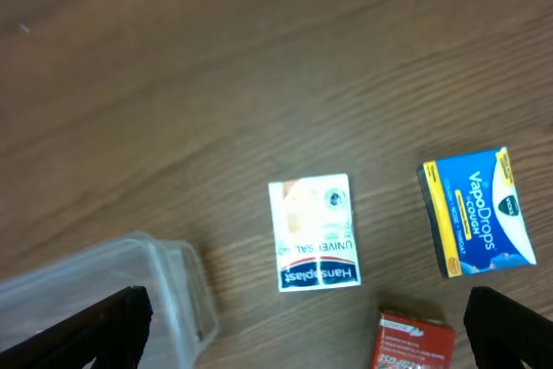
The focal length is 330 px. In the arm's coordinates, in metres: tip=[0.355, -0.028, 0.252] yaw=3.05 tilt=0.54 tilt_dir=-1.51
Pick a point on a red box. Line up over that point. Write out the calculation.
Red box: pixel (414, 344)
Where the gripper would land: (325, 244)
Error right in the picture ≈ 0.083 m
Error up in the picture ≈ -0.091 m
Picture right, in the arm's axes = (cos(yaw), sin(yaw)) = (cos(3.05), sin(3.05)) = (-0.996, 0.091)
Picture up, in the arm's axes = (-sin(yaw), cos(yaw)) = (-0.091, -0.996)
Move = error right × picture right + error up × picture up = 0.083 × (-0.996, 0.091) + (-0.091) × (-0.091, -0.996) = (-0.074, 0.098) m
New position = tip + move = (0.355, -0.028) + (-0.074, 0.098) = (0.281, 0.070) m
Length of the move = √((-0.074)² + 0.098²) = 0.123 m
Lined up to begin with (within 0.02 m)? 0.123 ≥ 0.02, so no
